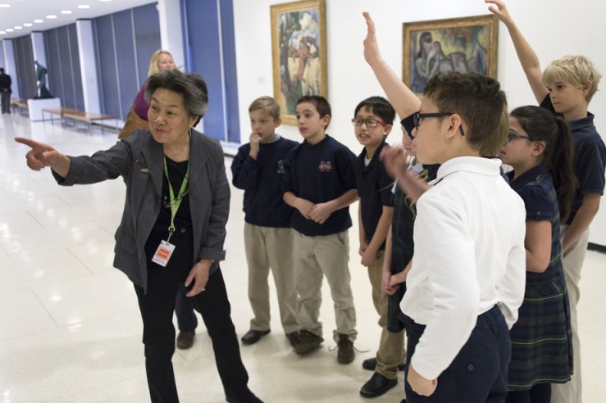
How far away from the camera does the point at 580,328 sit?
381 cm

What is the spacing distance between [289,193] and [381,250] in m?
0.67

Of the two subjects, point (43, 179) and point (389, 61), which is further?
point (43, 179)

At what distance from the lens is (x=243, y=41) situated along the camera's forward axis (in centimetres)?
1043

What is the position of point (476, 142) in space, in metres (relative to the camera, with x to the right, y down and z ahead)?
(0.45, -0.15, 1.51)

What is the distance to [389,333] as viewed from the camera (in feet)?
9.73

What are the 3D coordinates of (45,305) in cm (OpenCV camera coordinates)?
(-196, 79, 446)

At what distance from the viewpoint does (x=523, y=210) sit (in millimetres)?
1604

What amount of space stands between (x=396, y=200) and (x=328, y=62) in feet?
20.8

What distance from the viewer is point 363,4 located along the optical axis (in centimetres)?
764

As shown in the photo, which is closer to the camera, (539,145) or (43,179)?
(539,145)

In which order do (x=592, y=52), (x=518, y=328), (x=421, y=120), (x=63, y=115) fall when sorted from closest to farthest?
(x=421, y=120)
(x=518, y=328)
(x=592, y=52)
(x=63, y=115)

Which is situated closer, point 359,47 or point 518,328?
point 518,328

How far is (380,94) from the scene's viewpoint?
7619 mm

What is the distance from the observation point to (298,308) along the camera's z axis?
3.56 m

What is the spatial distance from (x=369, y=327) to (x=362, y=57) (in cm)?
495

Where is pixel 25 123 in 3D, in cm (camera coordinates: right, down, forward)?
(-948, -267, 1994)

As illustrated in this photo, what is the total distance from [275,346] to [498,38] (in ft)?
13.6

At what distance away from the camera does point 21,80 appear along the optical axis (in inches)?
1106

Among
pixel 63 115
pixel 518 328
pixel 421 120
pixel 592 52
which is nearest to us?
pixel 421 120

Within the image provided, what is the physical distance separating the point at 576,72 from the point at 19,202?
7525mm

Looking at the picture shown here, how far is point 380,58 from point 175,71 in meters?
0.88

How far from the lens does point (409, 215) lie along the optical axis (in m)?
2.37
